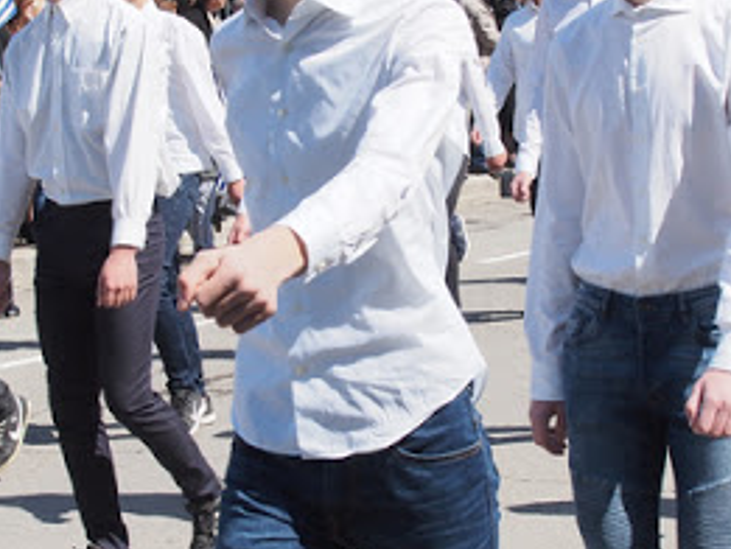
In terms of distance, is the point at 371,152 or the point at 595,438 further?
the point at 595,438

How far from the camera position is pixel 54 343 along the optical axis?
246 inches

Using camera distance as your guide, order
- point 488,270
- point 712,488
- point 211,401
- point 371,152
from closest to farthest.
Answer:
1. point 371,152
2. point 712,488
3. point 211,401
4. point 488,270

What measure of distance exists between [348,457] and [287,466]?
0.11 metres

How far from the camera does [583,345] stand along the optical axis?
4269 mm

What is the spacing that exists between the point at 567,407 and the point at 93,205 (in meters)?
2.41

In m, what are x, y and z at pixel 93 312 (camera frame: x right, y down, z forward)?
(-0.82, 0.11, 6.26)

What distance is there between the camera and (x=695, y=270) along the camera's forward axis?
4.19 metres

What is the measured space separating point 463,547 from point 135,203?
2.90m

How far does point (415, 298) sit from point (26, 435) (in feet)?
20.0

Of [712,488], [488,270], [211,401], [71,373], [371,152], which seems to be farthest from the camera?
[488,270]

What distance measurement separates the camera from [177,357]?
29.7 ft

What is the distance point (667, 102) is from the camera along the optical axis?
4192mm

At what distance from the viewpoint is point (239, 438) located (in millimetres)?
3503

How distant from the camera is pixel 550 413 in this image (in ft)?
14.2

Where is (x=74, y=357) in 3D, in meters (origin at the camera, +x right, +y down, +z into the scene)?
(-0.88, 0.25, 6.25)

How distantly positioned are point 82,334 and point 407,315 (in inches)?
116

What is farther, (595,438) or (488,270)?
(488,270)

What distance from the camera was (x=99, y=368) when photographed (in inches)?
247

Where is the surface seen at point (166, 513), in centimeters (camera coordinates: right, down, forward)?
(-73, 88, 757)

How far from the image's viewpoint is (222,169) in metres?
8.24

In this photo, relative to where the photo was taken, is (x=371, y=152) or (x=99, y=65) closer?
(x=371, y=152)

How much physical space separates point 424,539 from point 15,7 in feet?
41.9
